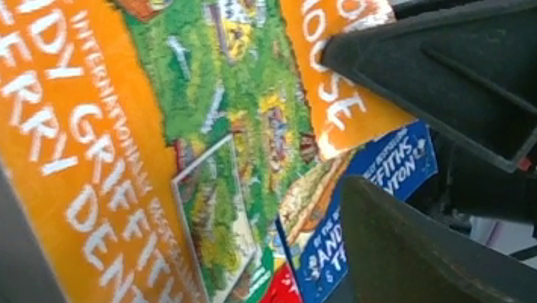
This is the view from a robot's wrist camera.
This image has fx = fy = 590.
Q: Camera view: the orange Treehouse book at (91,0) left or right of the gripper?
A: left
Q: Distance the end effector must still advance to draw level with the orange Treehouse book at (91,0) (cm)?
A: 1
